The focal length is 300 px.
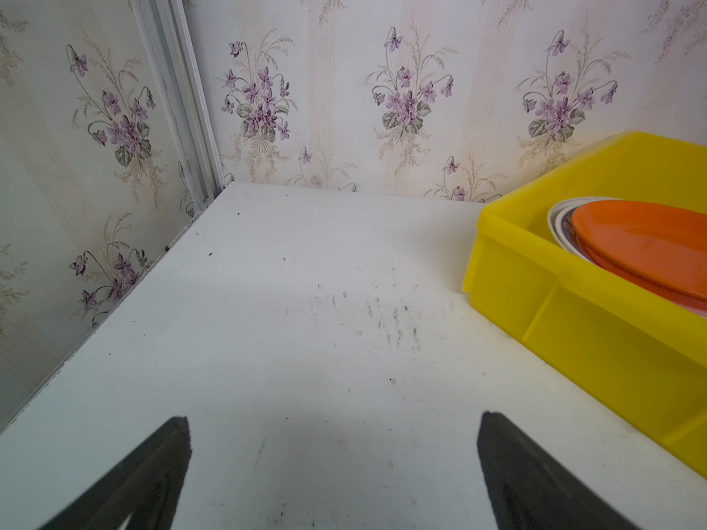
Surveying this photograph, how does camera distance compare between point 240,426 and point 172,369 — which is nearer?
point 240,426

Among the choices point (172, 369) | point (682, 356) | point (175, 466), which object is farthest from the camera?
point (172, 369)

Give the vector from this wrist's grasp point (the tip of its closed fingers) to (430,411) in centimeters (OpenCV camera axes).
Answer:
(6.3, 5.3, 13.4)

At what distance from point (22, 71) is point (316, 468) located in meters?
0.39

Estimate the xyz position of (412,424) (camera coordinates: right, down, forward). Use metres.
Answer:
(0.042, 0.109, 0.222)

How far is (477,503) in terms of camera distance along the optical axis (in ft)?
0.62

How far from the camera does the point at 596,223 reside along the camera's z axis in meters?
0.28

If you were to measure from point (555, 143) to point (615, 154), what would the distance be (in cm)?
7.8

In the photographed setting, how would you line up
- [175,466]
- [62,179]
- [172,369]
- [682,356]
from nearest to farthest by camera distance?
1. [175,466]
2. [682,356]
3. [172,369]
4. [62,179]

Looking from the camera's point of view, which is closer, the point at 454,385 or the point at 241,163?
the point at 454,385

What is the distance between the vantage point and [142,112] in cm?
37.4

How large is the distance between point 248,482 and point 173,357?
0.12 metres

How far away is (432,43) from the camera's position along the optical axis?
1.341 feet

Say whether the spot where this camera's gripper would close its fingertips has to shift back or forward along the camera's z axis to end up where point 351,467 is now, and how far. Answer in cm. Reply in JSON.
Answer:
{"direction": "forward", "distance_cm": 10.5}

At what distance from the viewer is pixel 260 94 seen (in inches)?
17.99

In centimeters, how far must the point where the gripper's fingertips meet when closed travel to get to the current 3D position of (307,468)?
13.1

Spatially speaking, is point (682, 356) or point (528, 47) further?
point (528, 47)

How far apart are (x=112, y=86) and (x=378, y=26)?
13.45 inches

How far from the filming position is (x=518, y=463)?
7.9 centimetres

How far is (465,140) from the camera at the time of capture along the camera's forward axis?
1.514 ft

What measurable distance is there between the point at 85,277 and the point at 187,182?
208 mm

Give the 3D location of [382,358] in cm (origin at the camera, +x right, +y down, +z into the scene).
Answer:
(2.4, 7.6, 26.1)

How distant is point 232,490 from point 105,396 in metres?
0.13

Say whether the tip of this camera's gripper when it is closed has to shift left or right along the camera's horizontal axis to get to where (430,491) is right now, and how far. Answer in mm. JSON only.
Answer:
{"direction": "right", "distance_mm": 54}

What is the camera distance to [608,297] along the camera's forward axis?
19.3 centimetres

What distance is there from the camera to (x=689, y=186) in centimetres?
40.3

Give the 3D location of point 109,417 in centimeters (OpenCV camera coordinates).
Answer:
(-18.2, 10.6, 21.2)
